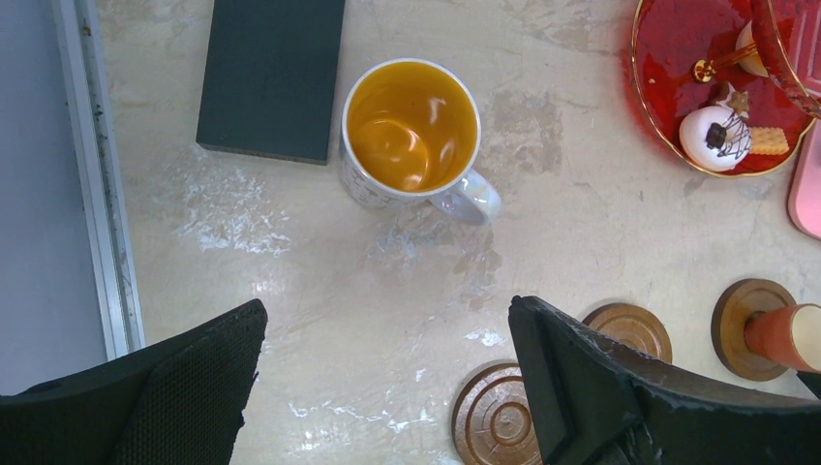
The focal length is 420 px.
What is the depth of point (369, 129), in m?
0.356
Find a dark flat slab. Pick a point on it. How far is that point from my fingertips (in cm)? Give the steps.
Where the fingertips would meet: at (394, 307), depth ≈ 14.8 cm
Dark flat slab: at (271, 78), depth ≈ 33.0 cm
Forward = object depth - fingertip depth = 33.0 - 14.8 = 18.2 cm
Right of the fingertips ≈ -10.8 cm
Down from the fingertips ≈ -15.1 cm
Straight-line distance = √(forward² + right² + down²) = √(18.2² + (-10.8)² + (-15.1)²) = 26.0 cm
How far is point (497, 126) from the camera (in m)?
0.396
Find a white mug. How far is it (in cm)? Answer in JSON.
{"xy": [411, 131], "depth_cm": 36.4}
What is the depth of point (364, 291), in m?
0.365
